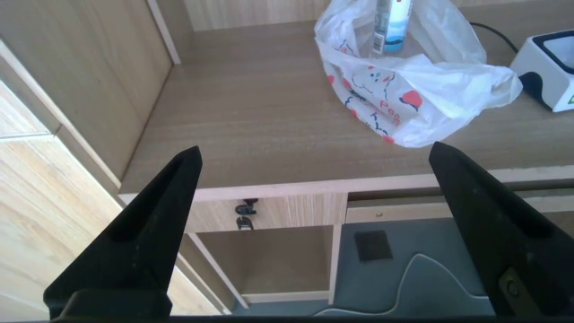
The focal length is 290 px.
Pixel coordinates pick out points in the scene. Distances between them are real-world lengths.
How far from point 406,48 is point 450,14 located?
78 millimetres

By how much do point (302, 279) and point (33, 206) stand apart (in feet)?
2.190

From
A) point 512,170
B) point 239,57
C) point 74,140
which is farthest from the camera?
point 239,57

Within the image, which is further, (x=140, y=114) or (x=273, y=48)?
(x=273, y=48)

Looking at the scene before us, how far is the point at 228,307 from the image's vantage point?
0.867 metres

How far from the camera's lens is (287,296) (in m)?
0.882

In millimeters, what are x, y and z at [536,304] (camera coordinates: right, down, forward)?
(60, 33, 71)

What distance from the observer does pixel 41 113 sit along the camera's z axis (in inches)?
11.97

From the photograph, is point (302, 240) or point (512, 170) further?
point (302, 240)

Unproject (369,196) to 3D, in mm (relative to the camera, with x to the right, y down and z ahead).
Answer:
(132, 47, 477)

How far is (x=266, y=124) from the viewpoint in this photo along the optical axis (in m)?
0.463

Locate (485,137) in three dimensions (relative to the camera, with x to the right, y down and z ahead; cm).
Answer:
(28.0, -4.2, 41.6)

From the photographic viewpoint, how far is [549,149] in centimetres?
39.6

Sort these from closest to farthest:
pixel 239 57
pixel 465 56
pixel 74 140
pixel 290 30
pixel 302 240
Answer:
pixel 74 140 → pixel 465 56 → pixel 239 57 → pixel 290 30 → pixel 302 240

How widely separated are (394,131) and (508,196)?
308mm

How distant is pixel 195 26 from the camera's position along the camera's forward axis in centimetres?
67.0

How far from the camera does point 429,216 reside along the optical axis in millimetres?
495

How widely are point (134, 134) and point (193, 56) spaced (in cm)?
24.2

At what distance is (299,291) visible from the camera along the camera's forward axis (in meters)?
0.850

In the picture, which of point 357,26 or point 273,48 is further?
point 273,48

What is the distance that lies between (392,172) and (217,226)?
0.956 feet

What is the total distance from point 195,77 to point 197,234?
298mm

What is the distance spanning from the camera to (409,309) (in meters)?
0.919
